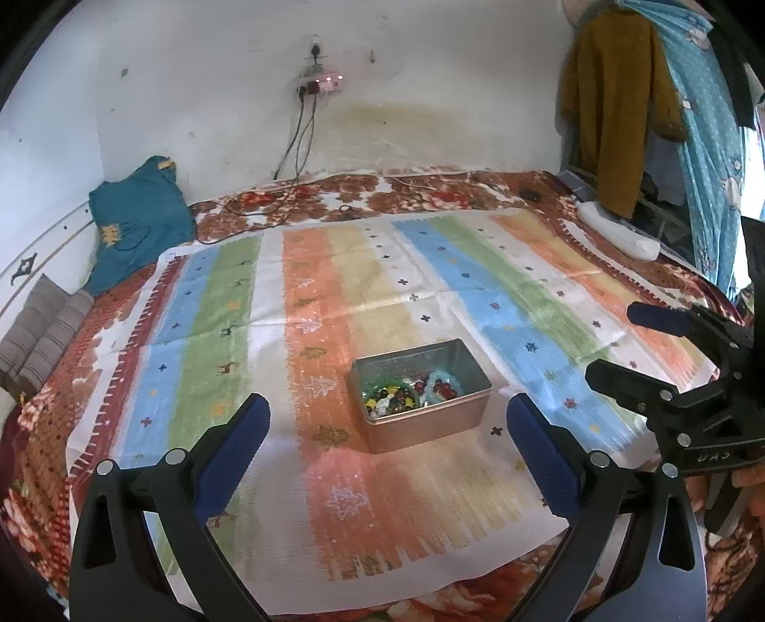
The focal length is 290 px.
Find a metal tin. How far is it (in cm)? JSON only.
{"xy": [399, 430], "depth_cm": 29.0}
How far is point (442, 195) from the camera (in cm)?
99.5
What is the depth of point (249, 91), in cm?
74.3
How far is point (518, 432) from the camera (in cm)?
9.7
